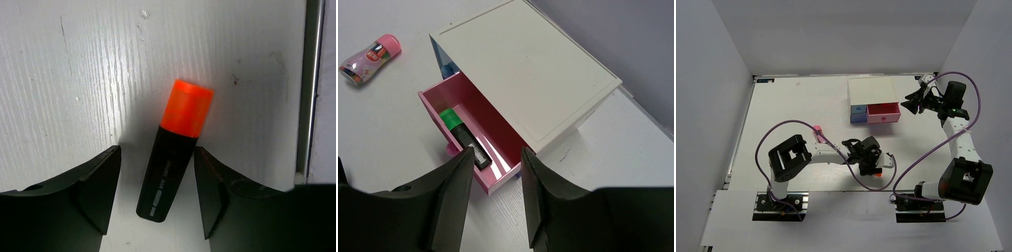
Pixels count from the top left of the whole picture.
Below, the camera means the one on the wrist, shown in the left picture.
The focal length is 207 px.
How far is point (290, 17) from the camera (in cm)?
12.8
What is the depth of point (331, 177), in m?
0.148
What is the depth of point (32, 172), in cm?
16.3
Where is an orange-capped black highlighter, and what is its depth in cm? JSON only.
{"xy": [186, 107], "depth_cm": 12.9}
